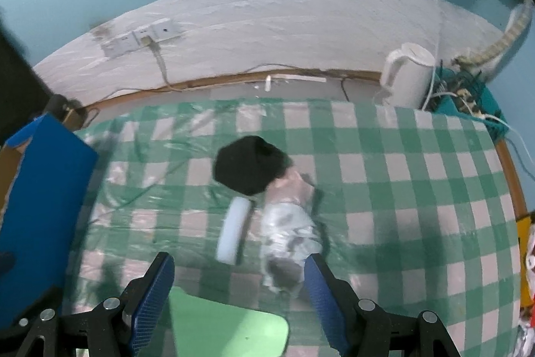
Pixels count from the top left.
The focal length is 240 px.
Prompt: Once the photo is flipped left to right, which side of the frame holds the white kettle, right or left?
Response: left

Prompt: If the white kettle gets towed away from the middle of the image, which side goes first, left or right?
Response: right

